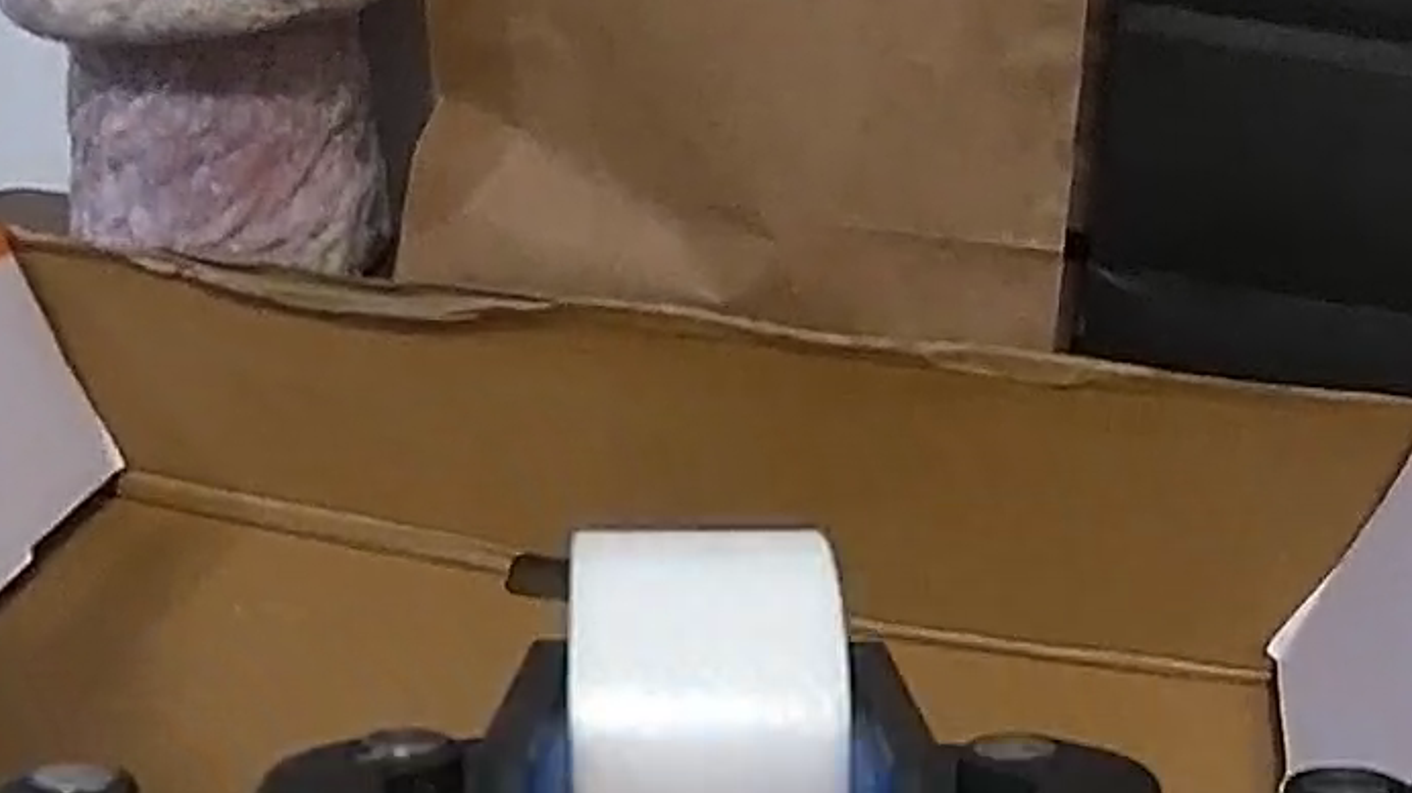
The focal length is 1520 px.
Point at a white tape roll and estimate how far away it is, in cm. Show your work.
Position in the image: (709, 647)
Opposite edges: (570, 737), (849, 737)
Size in the image = 849 − 570 = 279 px
Real size ≈ 2.2 cm
Depth = focal length × real size / size in the image = 1520 × 2.2 / 279 = 12.0 cm
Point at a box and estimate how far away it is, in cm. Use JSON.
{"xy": [1231, 582], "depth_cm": 29.4}
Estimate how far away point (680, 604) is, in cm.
12.7
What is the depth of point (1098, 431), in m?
0.29
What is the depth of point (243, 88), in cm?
43.5
